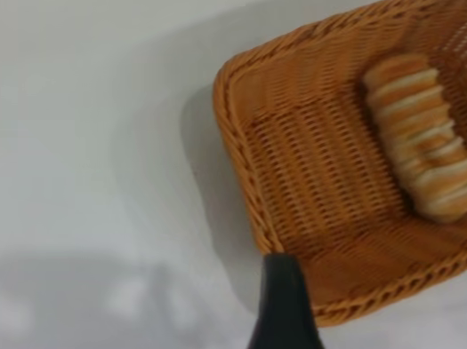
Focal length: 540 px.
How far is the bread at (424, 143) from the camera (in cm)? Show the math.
True size ≈ 13.2 cm
Endpoints: (389, 58), (456, 220)
Size in pixels = √((456 − 389)² + (220 − 58)²) = 175 px
Distance = focal length × true size / size in pixels = 540 × 13.2 / 175 = 40.7 cm
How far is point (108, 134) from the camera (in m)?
0.43
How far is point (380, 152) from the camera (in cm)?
44.3
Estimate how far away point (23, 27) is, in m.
0.43
